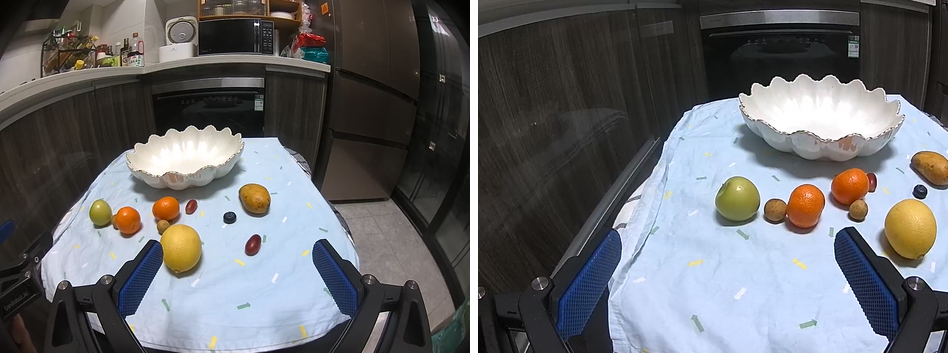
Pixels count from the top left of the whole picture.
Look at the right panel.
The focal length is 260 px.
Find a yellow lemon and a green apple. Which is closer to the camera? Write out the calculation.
Yellow lemon: pixel (910, 228), depth ≈ 18.5 cm
Green apple: pixel (737, 198), depth ≈ 26.2 cm
Comparison: 18.5 < 26.2
Answer: yellow lemon
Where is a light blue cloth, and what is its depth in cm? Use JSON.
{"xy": [731, 291], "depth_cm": 20.4}
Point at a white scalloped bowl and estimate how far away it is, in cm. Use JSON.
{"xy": [822, 117], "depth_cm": 49.7}
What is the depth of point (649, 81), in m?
0.591
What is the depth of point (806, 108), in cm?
51.9
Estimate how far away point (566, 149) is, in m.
0.324
